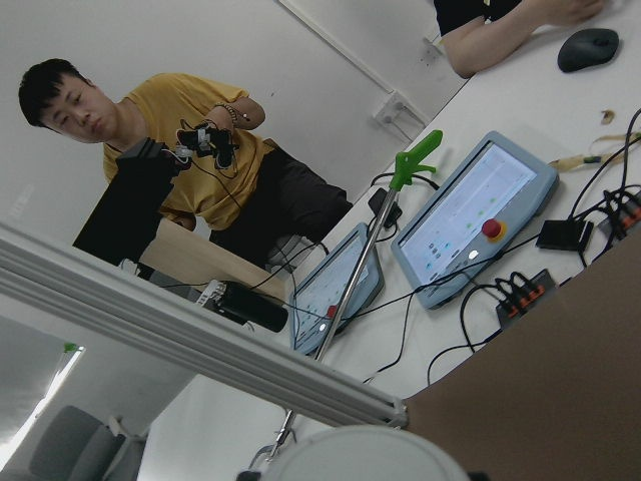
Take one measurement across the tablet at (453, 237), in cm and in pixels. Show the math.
Physical size ≈ 29.5 cm
Edges: (411, 285), (529, 154)
Size in the image = sqrt((529 - 411)^2 + (285 - 154)^2) = 176 px
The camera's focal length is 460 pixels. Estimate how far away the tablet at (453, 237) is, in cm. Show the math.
Distance = focal length * physical size / size in the image = 460 * 29.5 / 176 = 77.1 cm
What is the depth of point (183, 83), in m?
1.474
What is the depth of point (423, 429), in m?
0.568
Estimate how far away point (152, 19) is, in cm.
202.5
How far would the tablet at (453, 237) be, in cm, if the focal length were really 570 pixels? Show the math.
Distance = focal length * physical size / size in the image = 570 * 29.5 / 176 = 95.5 cm
